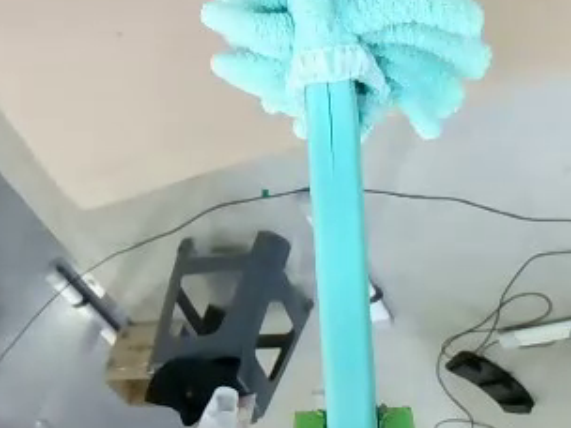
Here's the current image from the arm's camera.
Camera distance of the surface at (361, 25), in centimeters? Around 11.8 cm.
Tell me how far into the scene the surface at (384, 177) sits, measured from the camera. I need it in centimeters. Around 160.3 cm.
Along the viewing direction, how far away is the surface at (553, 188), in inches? Around 59.4 in.
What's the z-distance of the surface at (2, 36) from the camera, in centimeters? Around 48.6 cm.
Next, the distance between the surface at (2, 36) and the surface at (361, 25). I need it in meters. Around 0.447 m.
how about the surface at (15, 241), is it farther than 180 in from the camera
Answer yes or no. No.
